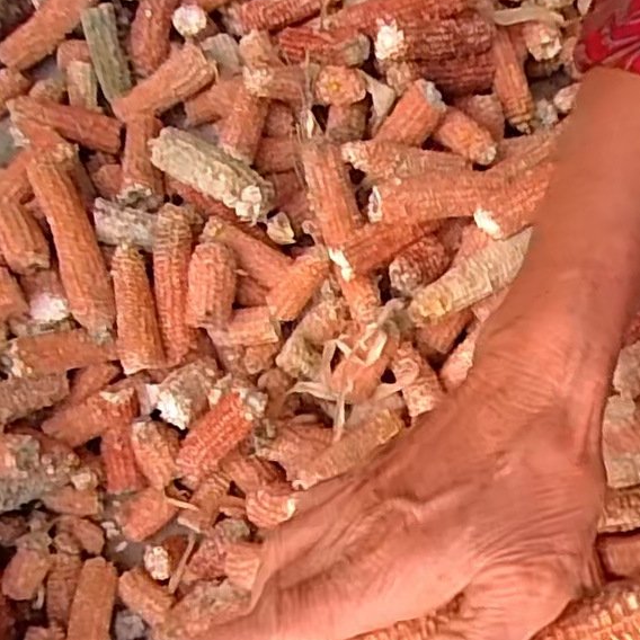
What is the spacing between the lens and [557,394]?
225mm

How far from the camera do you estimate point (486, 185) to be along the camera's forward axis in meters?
0.475

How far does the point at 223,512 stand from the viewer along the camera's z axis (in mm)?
532

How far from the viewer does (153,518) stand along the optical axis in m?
0.531

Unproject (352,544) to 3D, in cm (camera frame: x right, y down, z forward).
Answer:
(1.1, 7.3, 23.3)

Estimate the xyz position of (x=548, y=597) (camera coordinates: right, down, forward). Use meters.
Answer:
(0.065, 0.079, 0.203)

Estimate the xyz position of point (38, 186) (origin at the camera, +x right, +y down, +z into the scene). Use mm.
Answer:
(-201, -96, 519)

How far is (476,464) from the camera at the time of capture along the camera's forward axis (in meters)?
0.222

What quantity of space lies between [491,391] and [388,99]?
34.5cm

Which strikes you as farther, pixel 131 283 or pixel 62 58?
pixel 62 58

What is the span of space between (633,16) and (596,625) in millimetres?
214

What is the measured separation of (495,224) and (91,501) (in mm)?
354

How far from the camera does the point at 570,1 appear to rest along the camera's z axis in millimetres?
555

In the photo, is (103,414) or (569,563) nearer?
(569,563)

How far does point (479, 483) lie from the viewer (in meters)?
0.218

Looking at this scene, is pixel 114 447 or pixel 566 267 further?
pixel 114 447

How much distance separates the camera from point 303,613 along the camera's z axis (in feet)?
0.748

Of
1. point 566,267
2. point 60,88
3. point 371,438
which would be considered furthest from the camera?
point 60,88

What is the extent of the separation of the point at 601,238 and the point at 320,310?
30.0cm

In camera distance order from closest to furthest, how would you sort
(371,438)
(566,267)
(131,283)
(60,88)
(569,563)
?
(569,563) < (566,267) < (371,438) < (131,283) < (60,88)

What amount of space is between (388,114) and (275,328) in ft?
0.588

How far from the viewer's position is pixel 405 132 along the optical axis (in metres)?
0.511

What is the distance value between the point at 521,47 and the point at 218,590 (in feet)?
1.587
